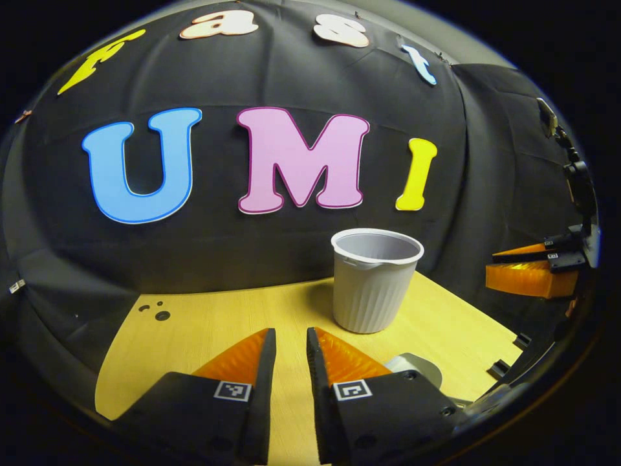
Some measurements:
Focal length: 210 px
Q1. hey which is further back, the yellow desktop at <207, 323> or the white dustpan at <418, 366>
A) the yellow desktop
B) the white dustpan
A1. A

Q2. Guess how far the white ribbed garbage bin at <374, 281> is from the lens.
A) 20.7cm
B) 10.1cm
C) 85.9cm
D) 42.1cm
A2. D

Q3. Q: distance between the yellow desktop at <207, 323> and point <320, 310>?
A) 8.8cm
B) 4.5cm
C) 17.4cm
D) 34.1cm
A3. D

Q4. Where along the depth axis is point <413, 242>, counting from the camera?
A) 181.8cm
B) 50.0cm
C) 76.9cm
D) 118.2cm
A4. B

